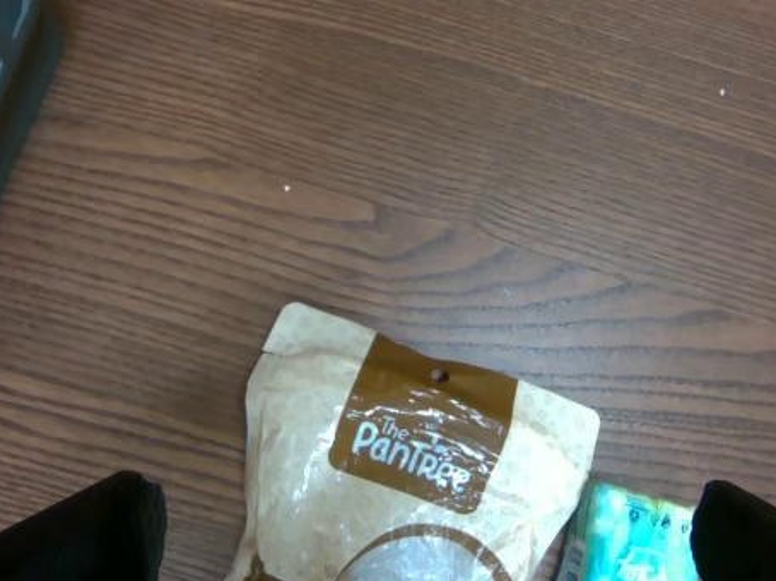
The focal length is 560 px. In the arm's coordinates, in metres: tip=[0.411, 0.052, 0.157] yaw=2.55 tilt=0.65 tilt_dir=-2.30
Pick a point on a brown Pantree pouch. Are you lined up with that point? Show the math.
Brown Pantree pouch: at (419, 455)
Going straight down, the gripper lands at: (387, 451)
Offset right in the picture: about 0.013 m
Offset up in the picture: about -0.002 m
Picture right, in the arm's axes = (cos(yaw), sin(yaw)) = (cos(2.55), sin(2.55)) = (-0.830, 0.558)
Picture up, in the arm's axes = (-sin(yaw), cos(yaw)) = (-0.558, -0.830)
Move = offset right * picture right + offset up * picture up = 0.013 * (-0.830, 0.558) + (-0.002) * (-0.558, -0.830) = (-0.010, 0.009) m
Goal = tip + move = (0.411, 0.052) + (-0.010, 0.009) = (0.401, 0.061) m
Length of the move = sqrt((-0.010)^2 + 0.009^2) = 0.013 m
Lined up (within 0.02 m)? 0.013 < 0.02, so yes
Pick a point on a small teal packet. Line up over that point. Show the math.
Small teal packet: at (629, 575)
Going straight down, the gripper lands at: (387, 451)
Offset right in the picture: about 0.102 m
Offset up in the picture: about -0.050 m
Picture right, in the arm's axes = (cos(yaw), sin(yaw)) = (cos(2.55), sin(2.55)) = (-0.830, 0.558)
Picture up, in the arm's axes = (-sin(yaw), cos(yaw)) = (-0.558, -0.830)
Move = offset right * picture right + offset up * picture up = 0.102 * (-0.830, 0.558) + (-0.050) * (-0.558, -0.830) = (-0.057, 0.098) m
Goal = tip + move = (0.411, 0.052) + (-0.057, 0.098) = (0.354, 0.150) m
Length of the move = sqrt((-0.057)^2 + 0.098^2) = 0.113 m
Lined up already (within 0.02 m)? 0.113 >= 0.02, so no
